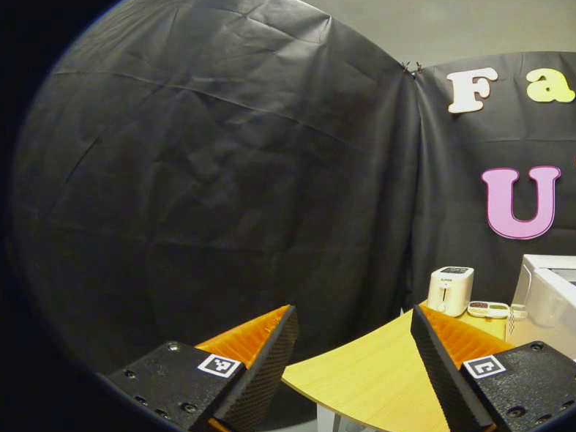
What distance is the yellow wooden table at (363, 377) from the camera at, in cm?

30.4 cm.

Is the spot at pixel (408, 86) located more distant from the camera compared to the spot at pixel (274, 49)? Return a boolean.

True

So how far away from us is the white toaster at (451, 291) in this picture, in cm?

51.3 cm.

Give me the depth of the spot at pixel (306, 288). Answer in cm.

56.1 cm.

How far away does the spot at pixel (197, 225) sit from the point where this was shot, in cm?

44.6 cm.

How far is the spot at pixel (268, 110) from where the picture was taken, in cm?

52.2 cm.

